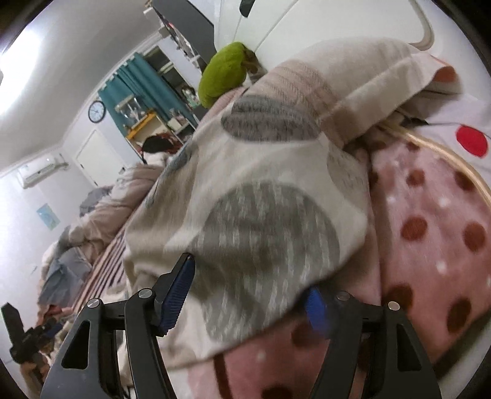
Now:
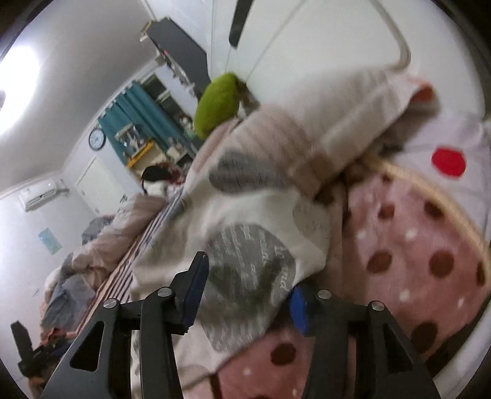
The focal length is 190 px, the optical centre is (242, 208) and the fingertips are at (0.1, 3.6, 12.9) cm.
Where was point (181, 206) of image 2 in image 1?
[185, 157]
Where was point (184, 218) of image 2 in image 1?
[188, 170]
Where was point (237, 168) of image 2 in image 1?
[256, 111]
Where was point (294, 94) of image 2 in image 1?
[315, 52]
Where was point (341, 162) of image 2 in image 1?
[366, 123]
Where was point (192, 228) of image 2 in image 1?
[198, 183]
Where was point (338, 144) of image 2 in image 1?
[364, 104]
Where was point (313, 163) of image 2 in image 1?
[338, 120]
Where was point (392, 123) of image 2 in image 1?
[416, 95]
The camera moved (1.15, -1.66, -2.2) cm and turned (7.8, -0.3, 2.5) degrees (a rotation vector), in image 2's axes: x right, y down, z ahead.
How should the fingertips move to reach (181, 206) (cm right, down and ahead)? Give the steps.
Match in image 1: (185, 157)
Lens distortion: too large to triangulate
Depth ≈ 14.8 cm
Right of the camera ≈ -4.9 cm
Down from the camera ≈ -0.1 cm
From the fingertips = (right, down, depth) - fingertips = (-4.9, -0.1, 14.8) - (0.1, 3.6, 12.9) = (-5.0, -3.7, 1.9) cm
If I closed now, would that point be between the fingertips? no
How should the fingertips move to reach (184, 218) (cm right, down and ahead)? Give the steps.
Match in image 1: (188, 170)
Lens distortion: too large to triangulate
Depth ≈ 14.6 cm
Right of the camera = (x - centre x) × depth / focal length = (184 - 242) × 14.6 / 190 = -4.5 cm
Down from the camera = (y - centre y) × depth / focal length = (218 - 208) × 14.6 / 190 = 0.8 cm
From the fingertips = (right, down, depth) - fingertips = (-4.5, 0.8, 14.6) - (0.1, 3.6, 12.9) = (-4.6, -2.8, 1.7) cm
If I closed now, would that point be between the fingertips? no
